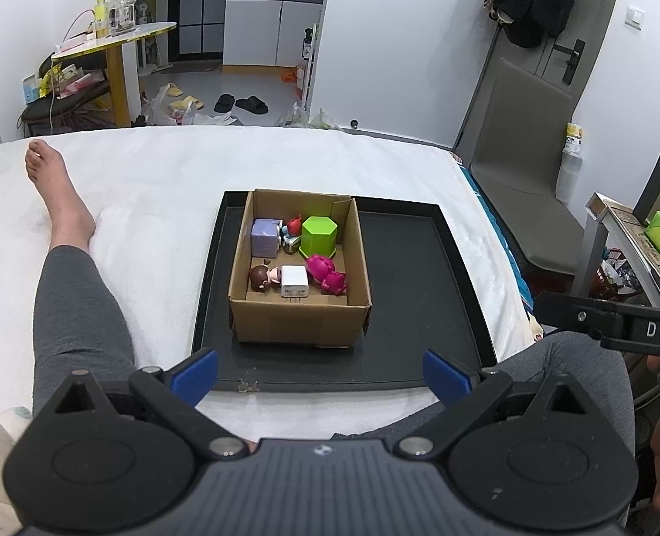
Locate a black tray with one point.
(412,288)
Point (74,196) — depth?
~440 mm
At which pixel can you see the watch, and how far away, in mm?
watch not found
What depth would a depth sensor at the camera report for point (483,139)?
~857 mm
